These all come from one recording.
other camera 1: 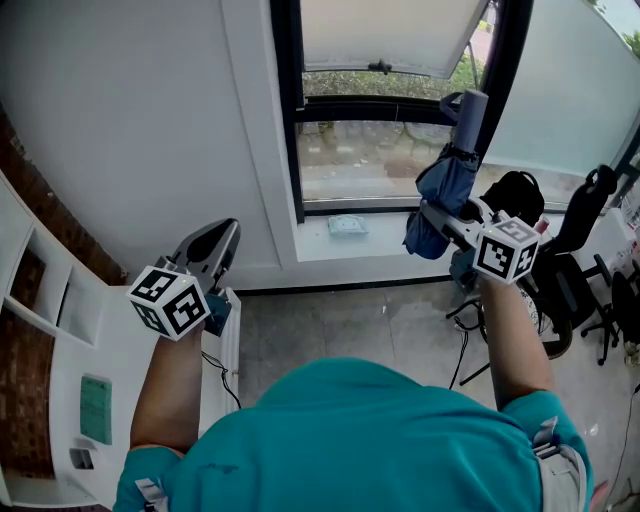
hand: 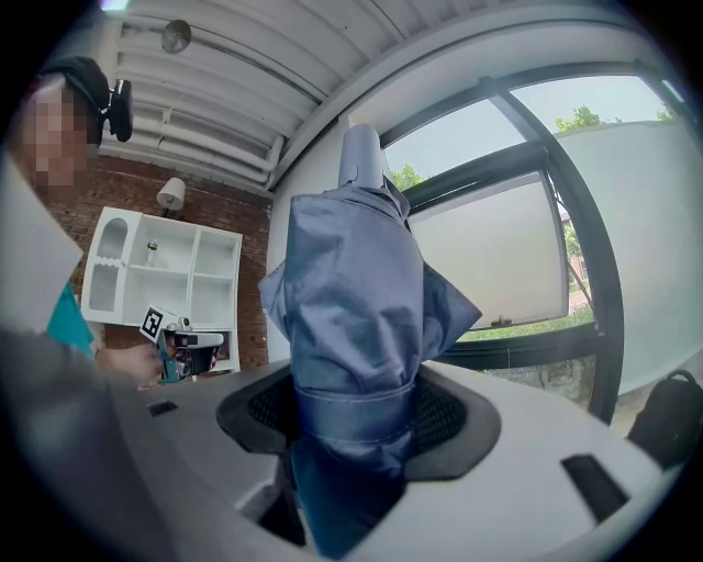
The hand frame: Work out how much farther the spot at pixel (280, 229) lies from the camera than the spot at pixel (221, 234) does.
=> 36.7cm
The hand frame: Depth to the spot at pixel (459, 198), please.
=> 73.4cm
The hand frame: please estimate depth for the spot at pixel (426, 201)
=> 79.6cm
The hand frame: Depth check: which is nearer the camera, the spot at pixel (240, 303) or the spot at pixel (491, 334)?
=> the spot at pixel (491, 334)
